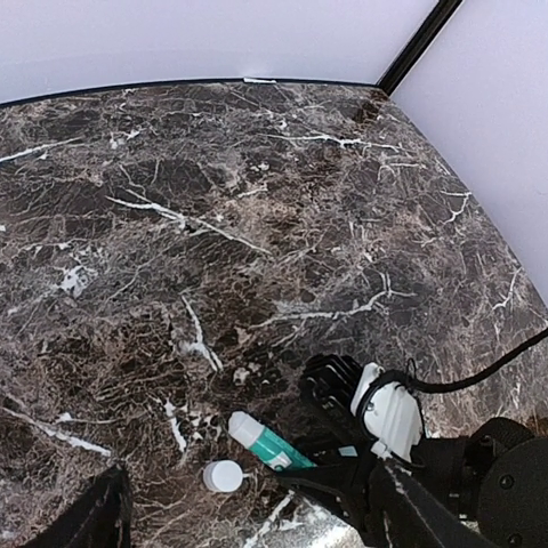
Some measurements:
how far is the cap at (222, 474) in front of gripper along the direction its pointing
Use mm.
109 mm
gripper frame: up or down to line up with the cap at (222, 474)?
down
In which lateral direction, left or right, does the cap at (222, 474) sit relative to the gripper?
left
